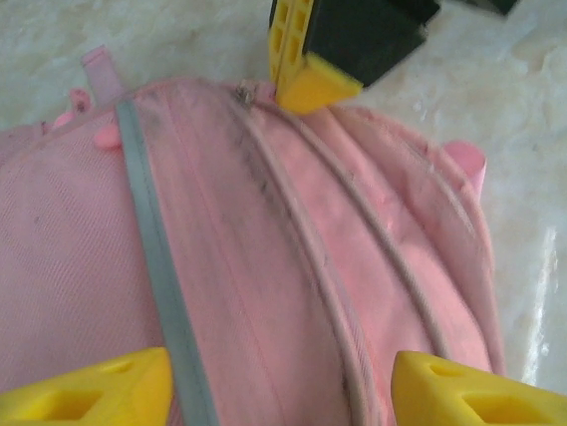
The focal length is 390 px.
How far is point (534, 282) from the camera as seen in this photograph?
23.3cm

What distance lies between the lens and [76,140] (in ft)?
0.674

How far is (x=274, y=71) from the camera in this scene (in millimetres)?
193

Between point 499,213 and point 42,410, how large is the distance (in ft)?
0.864

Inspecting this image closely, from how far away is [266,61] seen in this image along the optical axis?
1.119 ft

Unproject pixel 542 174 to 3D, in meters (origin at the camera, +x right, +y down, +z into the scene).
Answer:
(0.171, -0.026, 0.260)

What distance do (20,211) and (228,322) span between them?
0.125m

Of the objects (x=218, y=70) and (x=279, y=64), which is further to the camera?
(x=218, y=70)

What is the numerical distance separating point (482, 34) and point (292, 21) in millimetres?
218

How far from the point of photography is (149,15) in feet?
1.287

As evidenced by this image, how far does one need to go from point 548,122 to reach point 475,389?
0.883ft

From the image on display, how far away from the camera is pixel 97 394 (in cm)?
6.9

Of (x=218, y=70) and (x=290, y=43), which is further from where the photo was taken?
(x=218, y=70)

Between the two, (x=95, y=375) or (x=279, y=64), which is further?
(x=279, y=64)

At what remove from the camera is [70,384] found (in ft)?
0.234

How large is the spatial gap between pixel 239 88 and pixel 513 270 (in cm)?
19.3

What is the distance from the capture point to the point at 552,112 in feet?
0.908

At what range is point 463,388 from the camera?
71mm

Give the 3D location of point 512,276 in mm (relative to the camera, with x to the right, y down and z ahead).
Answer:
(139, 39, 237)

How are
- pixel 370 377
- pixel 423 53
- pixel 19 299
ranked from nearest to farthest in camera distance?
pixel 370 377 < pixel 19 299 < pixel 423 53

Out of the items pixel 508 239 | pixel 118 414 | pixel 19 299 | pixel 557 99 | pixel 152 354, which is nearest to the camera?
pixel 118 414

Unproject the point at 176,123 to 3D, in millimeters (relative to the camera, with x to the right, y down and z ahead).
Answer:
(-52, -43, 191)

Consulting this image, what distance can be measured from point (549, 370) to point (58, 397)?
0.797 feet
